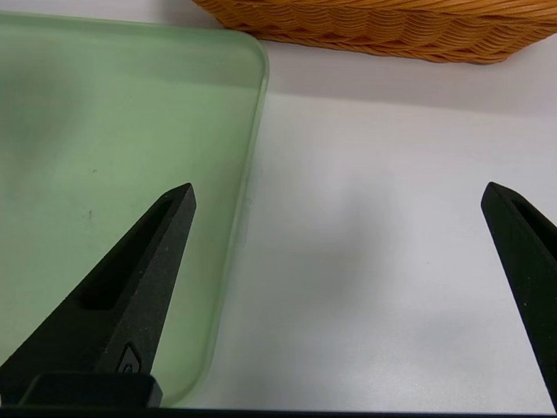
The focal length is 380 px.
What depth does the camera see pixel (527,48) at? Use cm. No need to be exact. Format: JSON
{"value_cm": 29}
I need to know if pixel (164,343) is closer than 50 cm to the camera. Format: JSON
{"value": true}
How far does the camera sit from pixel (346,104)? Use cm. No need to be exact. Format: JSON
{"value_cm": 29}
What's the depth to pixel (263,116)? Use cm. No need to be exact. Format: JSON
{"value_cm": 29}
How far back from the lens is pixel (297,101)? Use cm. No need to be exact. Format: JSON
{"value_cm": 29}
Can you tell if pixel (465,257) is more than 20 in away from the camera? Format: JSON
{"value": false}
